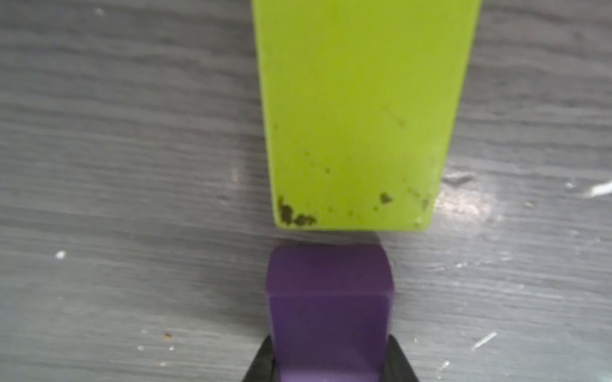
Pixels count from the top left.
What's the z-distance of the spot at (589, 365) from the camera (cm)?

9.5 cm

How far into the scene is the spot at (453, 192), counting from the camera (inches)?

2.6 in

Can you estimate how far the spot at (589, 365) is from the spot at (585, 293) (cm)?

3.9 cm

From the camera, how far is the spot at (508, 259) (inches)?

2.9 in

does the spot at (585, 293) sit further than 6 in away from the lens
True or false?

false

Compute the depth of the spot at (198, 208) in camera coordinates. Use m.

0.073 m

